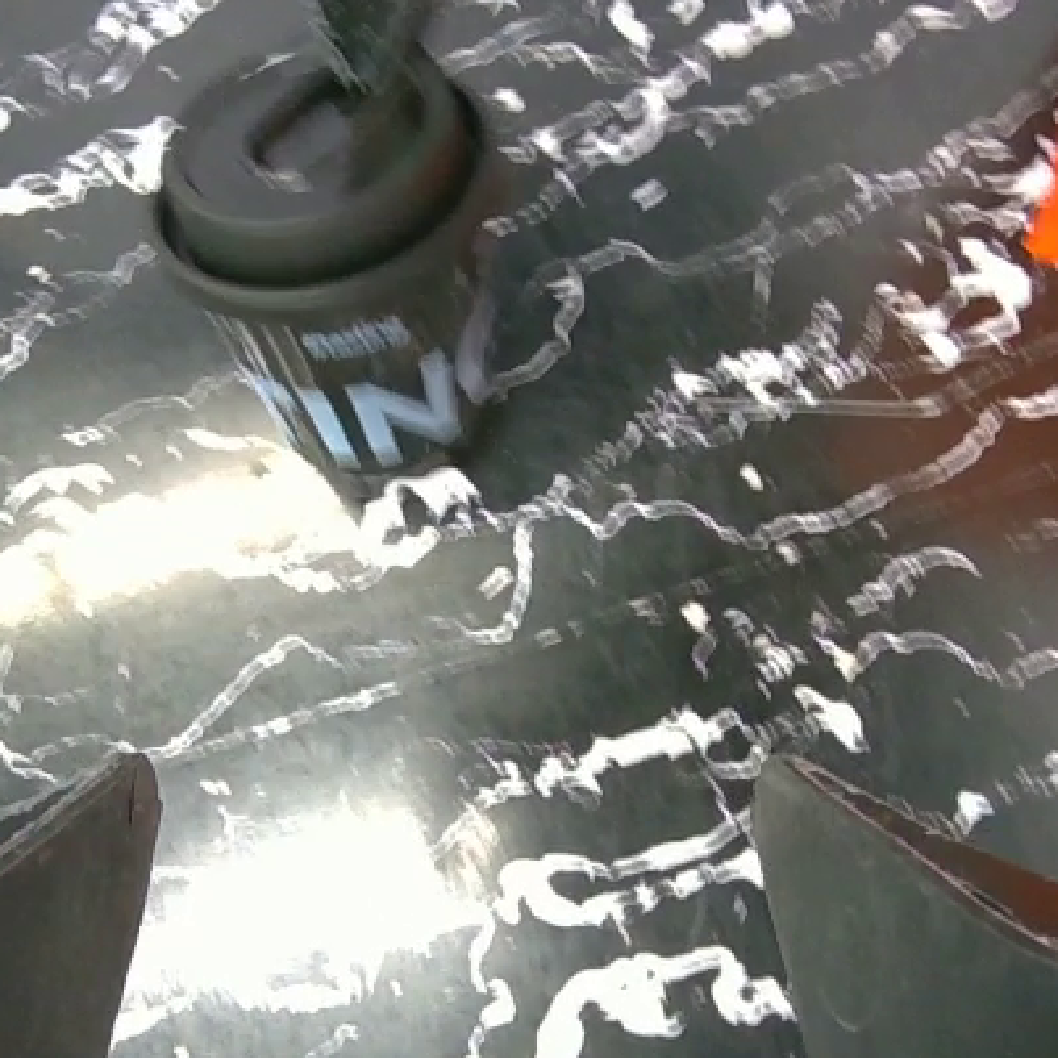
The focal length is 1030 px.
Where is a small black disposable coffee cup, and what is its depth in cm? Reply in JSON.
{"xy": [317, 217], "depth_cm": 22.8}
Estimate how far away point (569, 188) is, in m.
0.35
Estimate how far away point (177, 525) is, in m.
0.35
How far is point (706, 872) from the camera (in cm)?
32.4
